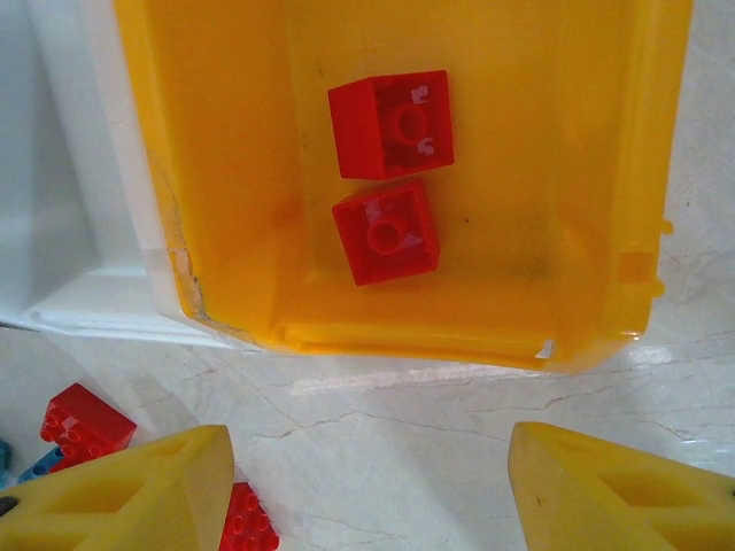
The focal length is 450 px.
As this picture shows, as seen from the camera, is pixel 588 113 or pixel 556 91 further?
pixel 556 91

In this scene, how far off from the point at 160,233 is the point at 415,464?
0.569ft

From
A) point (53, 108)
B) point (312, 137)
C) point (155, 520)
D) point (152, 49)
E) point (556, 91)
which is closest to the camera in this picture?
point (155, 520)

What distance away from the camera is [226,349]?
0.780 ft

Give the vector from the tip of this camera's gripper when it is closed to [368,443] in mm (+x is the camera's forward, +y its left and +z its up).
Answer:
(142, -2, -52)

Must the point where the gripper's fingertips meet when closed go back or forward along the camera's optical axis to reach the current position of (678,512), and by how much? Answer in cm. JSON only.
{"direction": "back", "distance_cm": 3.5}

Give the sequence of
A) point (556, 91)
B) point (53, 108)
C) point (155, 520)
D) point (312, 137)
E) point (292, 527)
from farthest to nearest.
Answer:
1. point (292, 527)
2. point (53, 108)
3. point (312, 137)
4. point (556, 91)
5. point (155, 520)

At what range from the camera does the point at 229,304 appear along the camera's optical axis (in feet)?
0.458

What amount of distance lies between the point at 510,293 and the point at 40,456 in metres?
0.347

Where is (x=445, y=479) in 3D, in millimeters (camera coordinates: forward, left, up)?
(230, -42, -103)

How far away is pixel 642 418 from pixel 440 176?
0.134 m

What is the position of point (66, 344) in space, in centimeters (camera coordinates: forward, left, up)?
(27.1, 18.0, -4.1)

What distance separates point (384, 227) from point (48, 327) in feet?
0.534

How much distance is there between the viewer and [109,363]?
267 mm

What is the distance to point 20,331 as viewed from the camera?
0.278 m

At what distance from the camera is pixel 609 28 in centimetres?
10.1

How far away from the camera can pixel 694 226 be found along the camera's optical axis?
159 mm

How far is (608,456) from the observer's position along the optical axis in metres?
0.073

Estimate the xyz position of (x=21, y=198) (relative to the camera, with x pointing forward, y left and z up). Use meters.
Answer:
(0.202, 0.154, 0.036)

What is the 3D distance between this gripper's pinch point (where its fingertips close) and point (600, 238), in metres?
0.071

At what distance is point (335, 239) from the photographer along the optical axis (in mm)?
193

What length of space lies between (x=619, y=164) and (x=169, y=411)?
0.865ft

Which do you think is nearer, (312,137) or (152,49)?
(152,49)

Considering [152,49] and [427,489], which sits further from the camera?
[427,489]

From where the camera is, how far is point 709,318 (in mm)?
169

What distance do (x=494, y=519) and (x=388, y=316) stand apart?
0.144m

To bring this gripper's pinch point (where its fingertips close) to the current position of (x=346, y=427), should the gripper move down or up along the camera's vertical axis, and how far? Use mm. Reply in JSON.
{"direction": "down", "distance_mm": 43}
